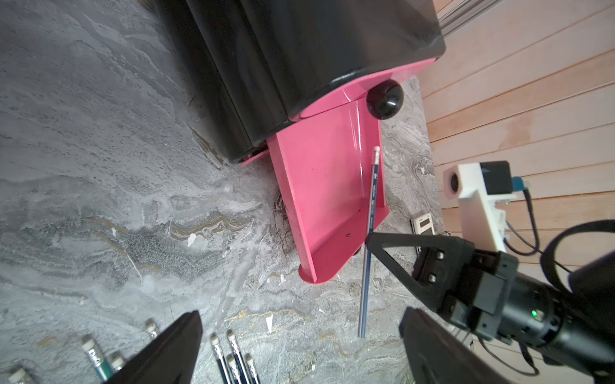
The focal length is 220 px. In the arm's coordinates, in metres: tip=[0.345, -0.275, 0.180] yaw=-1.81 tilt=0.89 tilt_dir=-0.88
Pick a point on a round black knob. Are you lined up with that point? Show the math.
Round black knob: at (385, 96)
Where the gripper would land if it went straight down: (209, 274)
Error right in the image ≈ 0.087 m
Error up in the image ≈ 0.141 m
Image right, in the arm's axes = (cos(yaw), sin(yaw)) = (cos(-1.81), sin(-1.81)) = (-0.237, -0.972)
Image up, in the arm's axes = (-sin(yaw), cos(yaw)) = (0.972, -0.237)
Move = error right × image right + error up × image up = 0.087 × (-0.237, -0.972) + 0.141 × (0.972, -0.237) = (0.116, -0.118) m
Goal = tip + move = (0.345, -0.275) + (0.116, -0.118) = (0.461, -0.393) m
Distance to move = √(0.116² + (-0.118)²) = 0.165 m
Lined up (within 0.02 m)? 0.165 ≥ 0.02, so no
